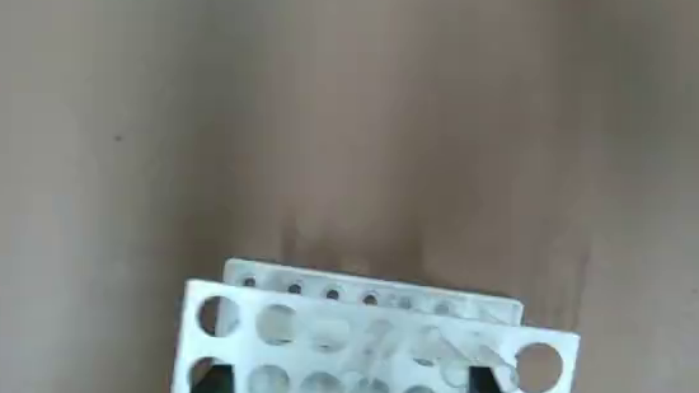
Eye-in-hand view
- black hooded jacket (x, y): not in frame
- pixel of the rack: (245,316)
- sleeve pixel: no sleeve in this image
